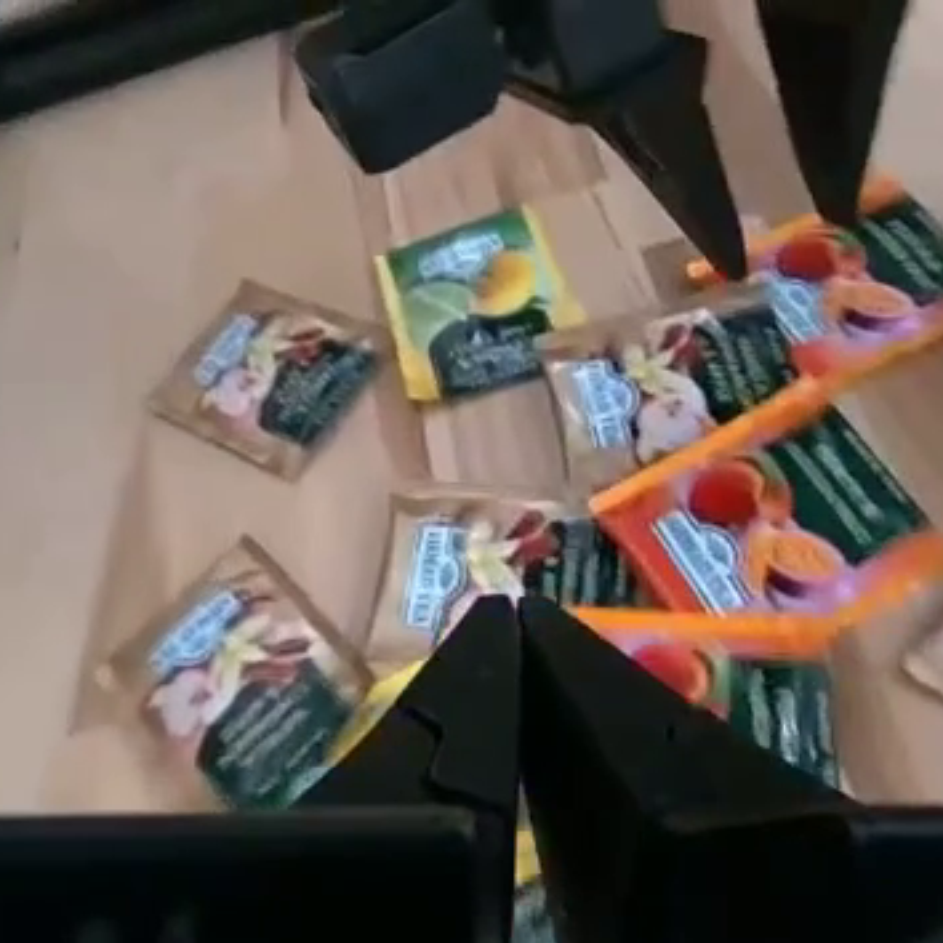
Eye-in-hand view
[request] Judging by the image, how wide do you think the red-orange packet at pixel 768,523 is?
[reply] 0.076 metres
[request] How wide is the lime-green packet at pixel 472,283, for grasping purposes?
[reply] 0.063 metres
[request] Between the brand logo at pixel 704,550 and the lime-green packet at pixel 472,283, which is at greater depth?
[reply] The lime-green packet
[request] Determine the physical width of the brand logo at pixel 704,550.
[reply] 0.018 metres
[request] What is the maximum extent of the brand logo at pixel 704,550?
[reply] 0.031 metres
